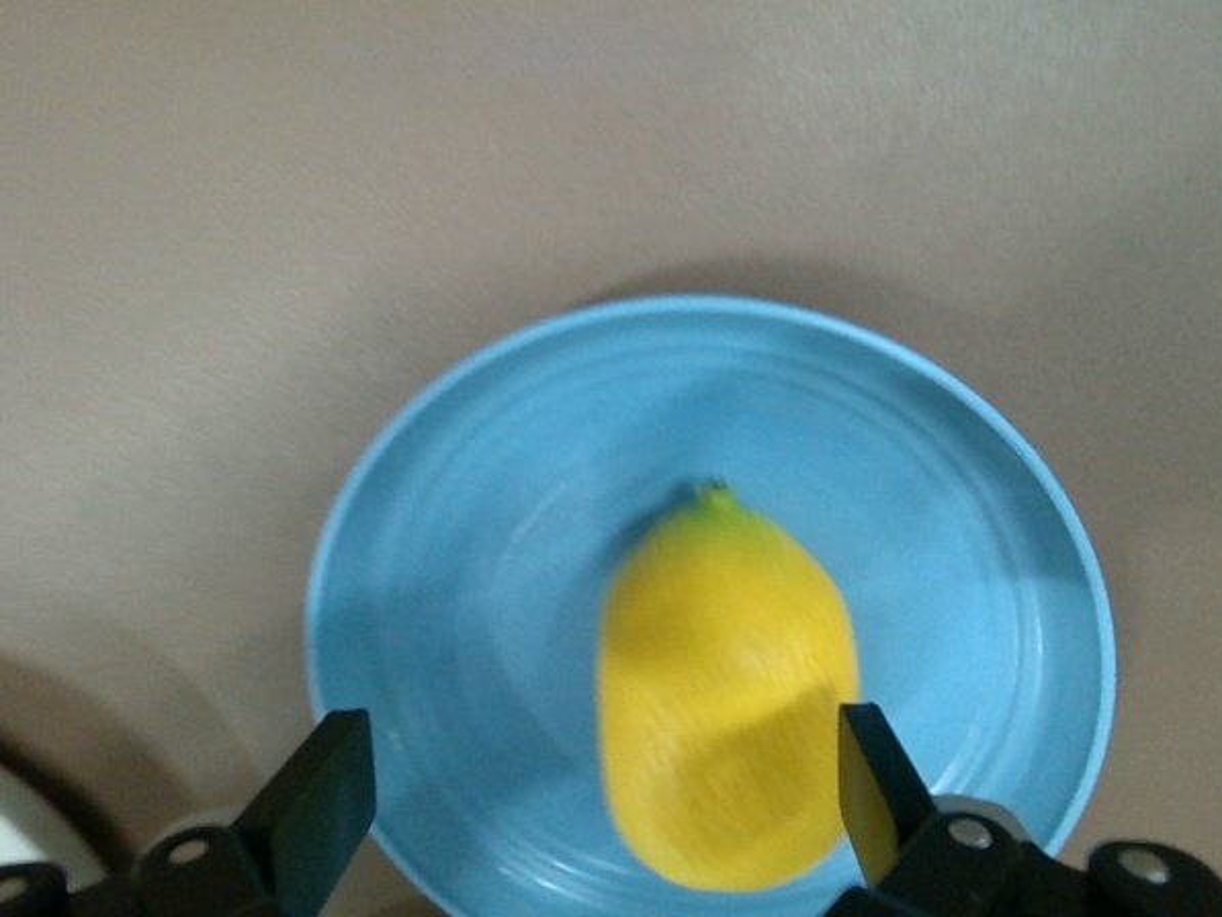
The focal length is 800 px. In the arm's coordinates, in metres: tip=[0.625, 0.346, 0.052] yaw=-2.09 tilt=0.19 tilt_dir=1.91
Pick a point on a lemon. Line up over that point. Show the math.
Lemon: pixel (725, 672)
Going straight down, the gripper lands at: (618, 682)
Gap right in the picture: about 0.024 m
Gap up in the picture: about 0.006 m
Picture right, in the arm's axes = (cos(yaw), sin(yaw)) = (cos(-2.09), sin(-2.09)) = (-0.496, -0.868)
Picture up, in the arm's axes = (-sin(yaw), cos(yaw)) = (0.868, -0.496)
Move = gap right * picture right + gap up * picture up = 0.024 * (-0.496, -0.868) + 0.006 * (0.868, -0.496) = (-0.007, -0.024) m
New position = tip + move = (0.625, 0.346) + (-0.007, -0.024) = (0.618, 0.322) m
Length of the move = sqrt((-0.007)^2 + (-0.024)^2) = 0.025 m
Lined up to begin with (within 0.02 m)? 0.025 >= 0.02, so no
